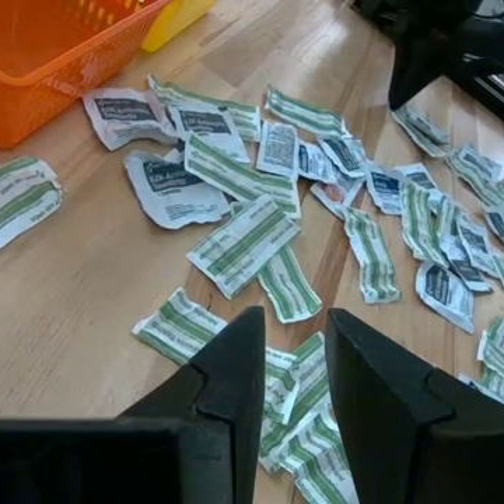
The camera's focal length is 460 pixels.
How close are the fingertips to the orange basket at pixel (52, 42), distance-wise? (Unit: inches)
around 11.1 inches
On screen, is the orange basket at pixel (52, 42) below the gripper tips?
no
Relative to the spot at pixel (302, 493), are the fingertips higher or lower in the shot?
higher
